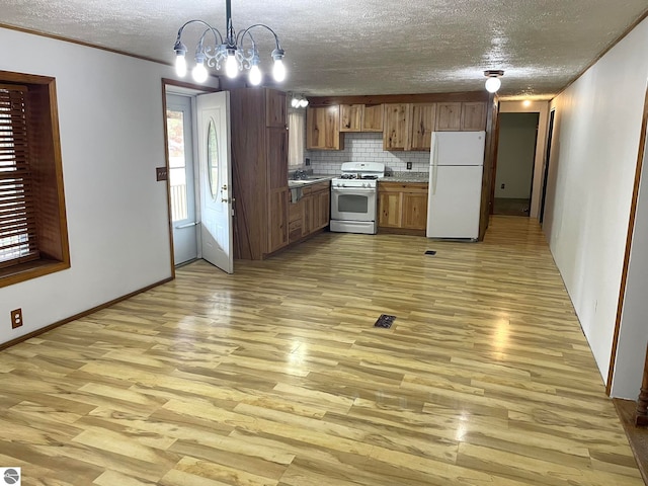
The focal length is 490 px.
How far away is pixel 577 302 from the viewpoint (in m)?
4.20

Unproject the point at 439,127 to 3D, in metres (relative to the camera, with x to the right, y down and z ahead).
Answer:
(1.75, -1.75, 7.34)

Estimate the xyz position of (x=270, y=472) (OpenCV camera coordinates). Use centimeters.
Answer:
(-24, 102, 217)

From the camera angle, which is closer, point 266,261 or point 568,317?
point 568,317

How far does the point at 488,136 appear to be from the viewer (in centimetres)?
702

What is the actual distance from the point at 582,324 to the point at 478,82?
3.35 metres

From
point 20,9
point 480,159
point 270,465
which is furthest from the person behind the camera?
point 480,159

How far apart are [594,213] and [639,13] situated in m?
1.51

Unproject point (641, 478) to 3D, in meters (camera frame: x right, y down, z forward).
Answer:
(1.40, 1.04, 2.15)

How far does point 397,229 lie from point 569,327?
4.07 meters

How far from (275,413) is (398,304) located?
2068 millimetres

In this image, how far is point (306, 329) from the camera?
3818 mm

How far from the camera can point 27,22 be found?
310cm

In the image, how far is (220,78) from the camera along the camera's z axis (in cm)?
577

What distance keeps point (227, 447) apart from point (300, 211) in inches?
185

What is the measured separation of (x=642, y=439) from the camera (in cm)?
242

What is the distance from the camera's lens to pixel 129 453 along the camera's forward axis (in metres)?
2.29

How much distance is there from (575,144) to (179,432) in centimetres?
479

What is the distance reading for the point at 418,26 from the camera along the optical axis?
3.05 m

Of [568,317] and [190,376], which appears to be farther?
[568,317]

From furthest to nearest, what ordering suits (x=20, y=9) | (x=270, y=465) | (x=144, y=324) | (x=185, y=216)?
(x=185, y=216) → (x=144, y=324) → (x=20, y=9) → (x=270, y=465)

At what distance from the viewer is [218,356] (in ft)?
10.9

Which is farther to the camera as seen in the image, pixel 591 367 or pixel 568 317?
pixel 568 317
